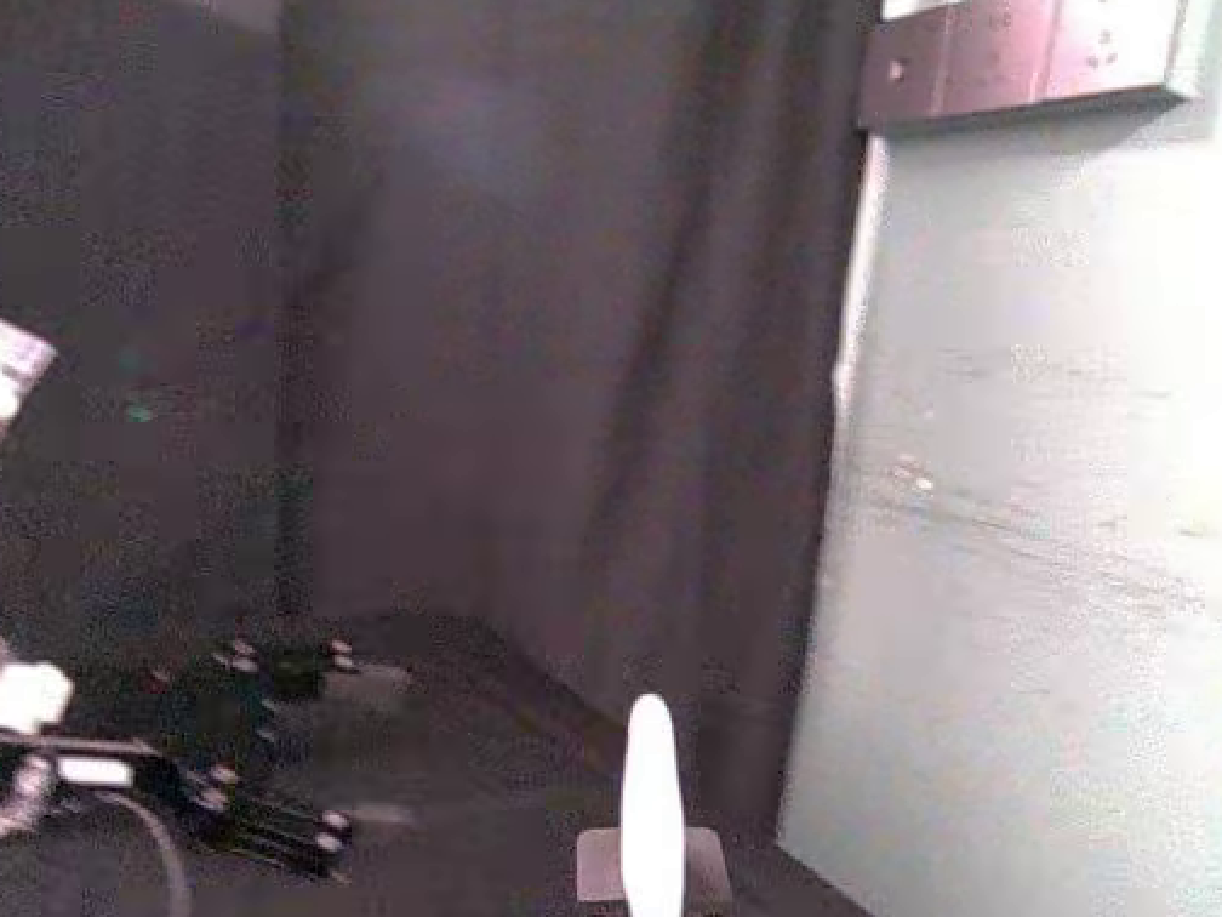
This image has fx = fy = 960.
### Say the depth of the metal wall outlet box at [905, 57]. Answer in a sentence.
The camera sees the metal wall outlet box at [905, 57] at a depth of 30.9 in.

